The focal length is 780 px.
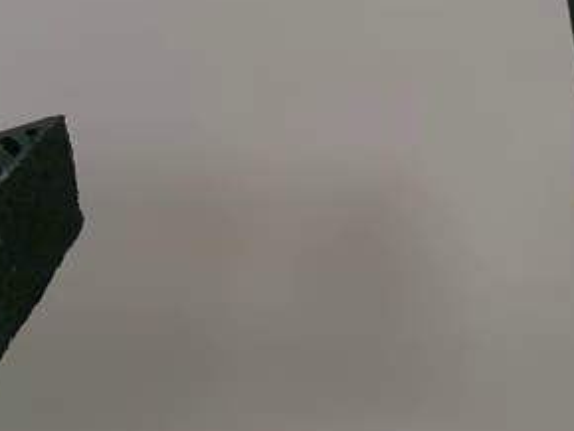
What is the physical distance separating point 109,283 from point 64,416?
5.2 centimetres

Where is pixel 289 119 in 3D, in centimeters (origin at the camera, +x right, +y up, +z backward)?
(0.2, 4.4, -35.5)

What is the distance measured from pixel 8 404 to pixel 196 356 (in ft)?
0.219

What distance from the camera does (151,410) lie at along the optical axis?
0.943 feet

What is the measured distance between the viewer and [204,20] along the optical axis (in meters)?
0.395

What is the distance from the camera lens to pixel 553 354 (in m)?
0.282

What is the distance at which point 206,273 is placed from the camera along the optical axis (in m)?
0.315

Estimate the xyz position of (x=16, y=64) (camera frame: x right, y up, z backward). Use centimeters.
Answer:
(-13.0, 7.4, -38.9)

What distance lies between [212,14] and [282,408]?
0.209 m

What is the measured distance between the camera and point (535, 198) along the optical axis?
31.9 centimetres

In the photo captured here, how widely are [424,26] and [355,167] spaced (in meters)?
0.093

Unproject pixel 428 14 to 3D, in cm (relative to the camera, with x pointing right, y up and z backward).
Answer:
(7.2, 10.2, -38.4)

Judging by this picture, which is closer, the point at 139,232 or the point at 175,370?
the point at 175,370

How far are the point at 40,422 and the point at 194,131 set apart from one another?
0.135 m

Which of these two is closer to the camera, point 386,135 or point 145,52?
point 386,135

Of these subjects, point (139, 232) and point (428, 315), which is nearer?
point (428, 315)

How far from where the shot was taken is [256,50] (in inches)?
14.97

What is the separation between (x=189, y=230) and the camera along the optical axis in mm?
327

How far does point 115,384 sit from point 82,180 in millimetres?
96

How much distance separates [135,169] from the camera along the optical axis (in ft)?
1.138

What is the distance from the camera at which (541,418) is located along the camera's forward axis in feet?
0.888

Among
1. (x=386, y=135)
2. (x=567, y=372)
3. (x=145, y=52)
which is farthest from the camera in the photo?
(x=145, y=52)

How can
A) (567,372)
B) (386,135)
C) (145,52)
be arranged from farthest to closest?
(145,52), (386,135), (567,372)
